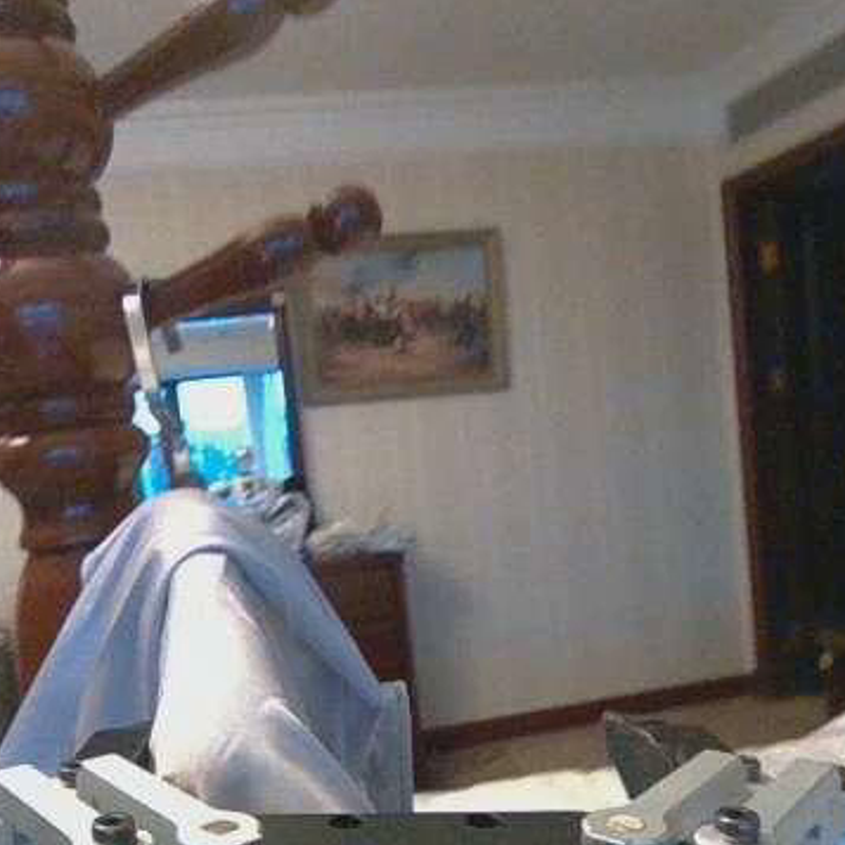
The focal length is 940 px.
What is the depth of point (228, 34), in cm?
39.7
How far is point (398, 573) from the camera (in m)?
3.118
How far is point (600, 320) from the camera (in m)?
3.705
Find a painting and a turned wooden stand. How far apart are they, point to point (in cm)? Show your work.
Painting: at (401, 315), depth ≈ 354.8 cm
Turned wooden stand: at (5, 114), depth ≈ 38.8 cm
Difference across the image ≈ 69.8 cm
Depth difference = 354.8 - 38.8 = 316.0 cm
Total distance = √(difference across the image² + depth difference²) = √(69.8² + 316.0²) = 323.6 cm
